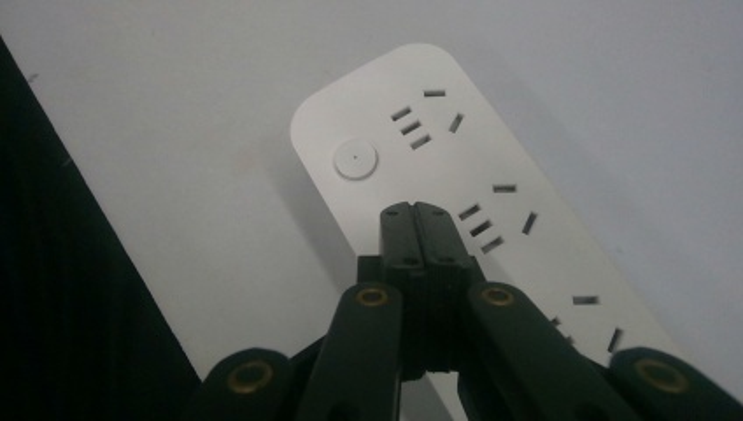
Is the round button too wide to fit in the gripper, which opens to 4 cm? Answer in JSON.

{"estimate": false}

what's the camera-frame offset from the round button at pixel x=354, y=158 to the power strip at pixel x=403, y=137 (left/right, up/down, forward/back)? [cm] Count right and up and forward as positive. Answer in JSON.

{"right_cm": 1.7, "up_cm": 0.8, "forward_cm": 0.2}

